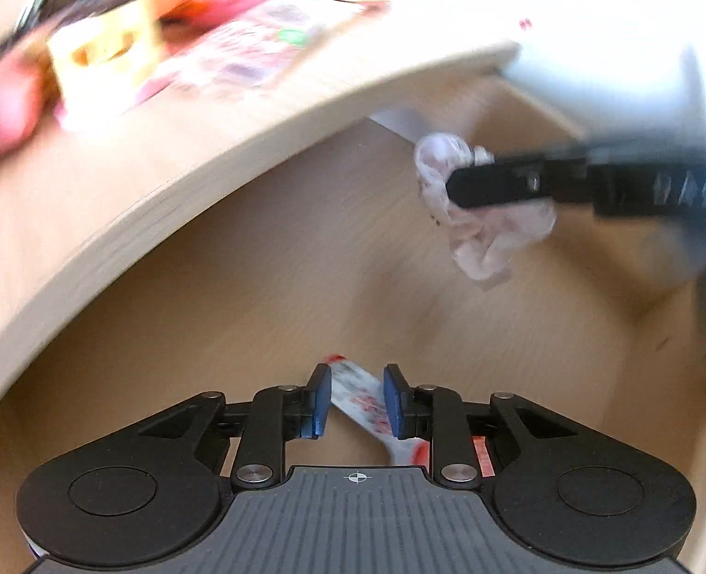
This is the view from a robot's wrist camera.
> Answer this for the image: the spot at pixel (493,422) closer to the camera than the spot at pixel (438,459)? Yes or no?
No
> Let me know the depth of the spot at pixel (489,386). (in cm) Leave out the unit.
16.7
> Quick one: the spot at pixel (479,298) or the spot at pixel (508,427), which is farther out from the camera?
spot at pixel (479,298)
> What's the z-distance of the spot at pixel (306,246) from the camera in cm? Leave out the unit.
19.0
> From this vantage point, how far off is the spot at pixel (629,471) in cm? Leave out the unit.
4.7
